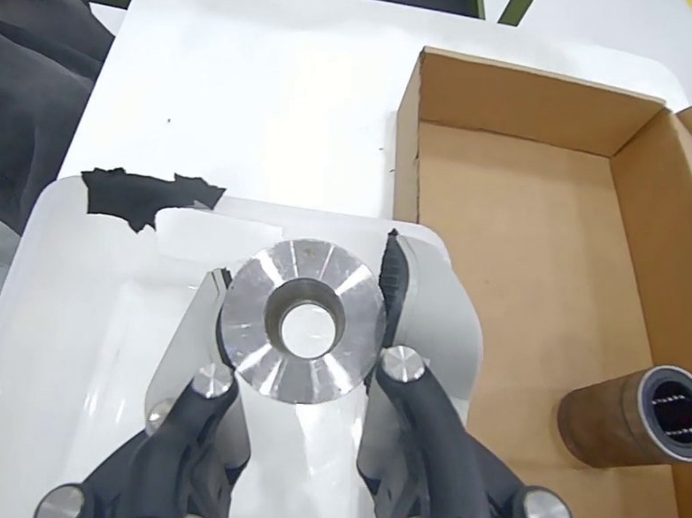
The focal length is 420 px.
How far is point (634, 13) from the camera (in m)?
1.69
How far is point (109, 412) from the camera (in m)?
0.25
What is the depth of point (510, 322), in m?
0.30
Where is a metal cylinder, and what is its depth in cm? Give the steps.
Location: (649, 416)
Opposite edges: (636, 372), (641, 464)
Size in pixels = sqrt((641 - 636)^2 + (464 - 372)^2) = 92 px
True size: about 5.0 cm
Depth = focal length * true size / size in pixels = 420 * 5.0 / 92 = 22.8 cm
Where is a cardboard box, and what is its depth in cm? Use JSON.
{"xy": [614, 235], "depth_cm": 34.4}
